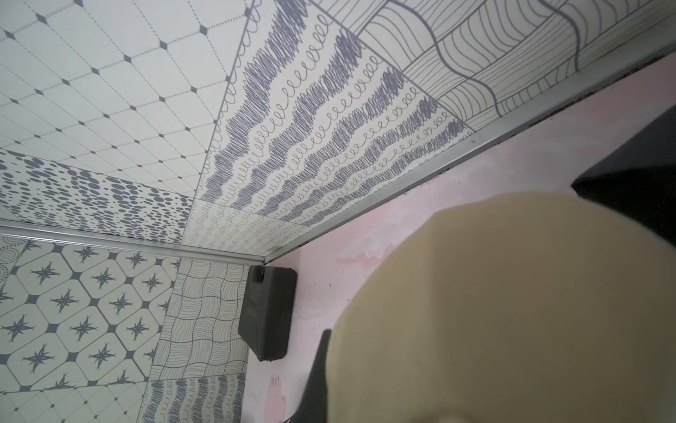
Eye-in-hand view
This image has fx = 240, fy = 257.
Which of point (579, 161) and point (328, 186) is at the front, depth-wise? Point (579, 161).
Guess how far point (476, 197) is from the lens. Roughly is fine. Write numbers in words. Twenty-seven centimetres.
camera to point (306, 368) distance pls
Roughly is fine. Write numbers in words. Forty-seven centimetres.
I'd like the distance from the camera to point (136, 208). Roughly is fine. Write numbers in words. Fifty-two centimetres.
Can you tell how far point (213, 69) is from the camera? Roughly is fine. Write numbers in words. Twenty-three centimetres.
